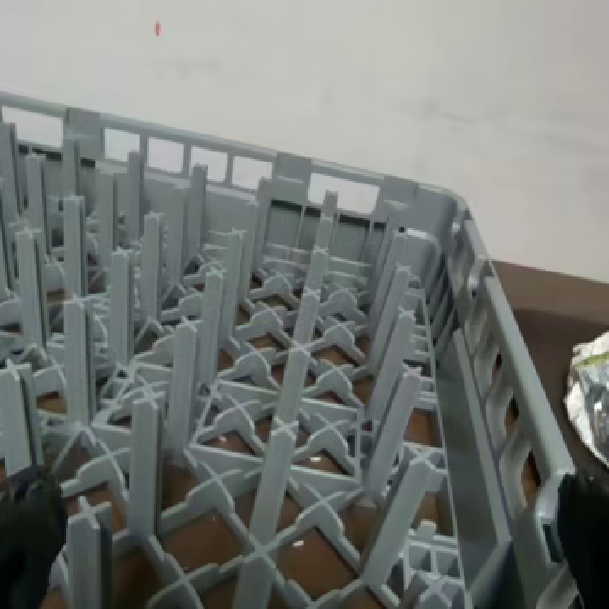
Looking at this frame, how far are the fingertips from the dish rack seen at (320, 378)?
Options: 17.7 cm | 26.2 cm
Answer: 26.2 cm
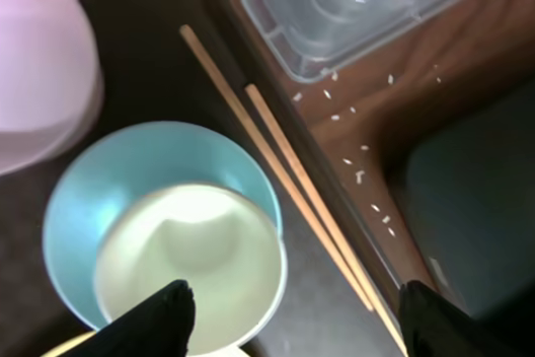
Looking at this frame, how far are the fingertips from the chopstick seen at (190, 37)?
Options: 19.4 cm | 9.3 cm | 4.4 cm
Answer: 19.4 cm
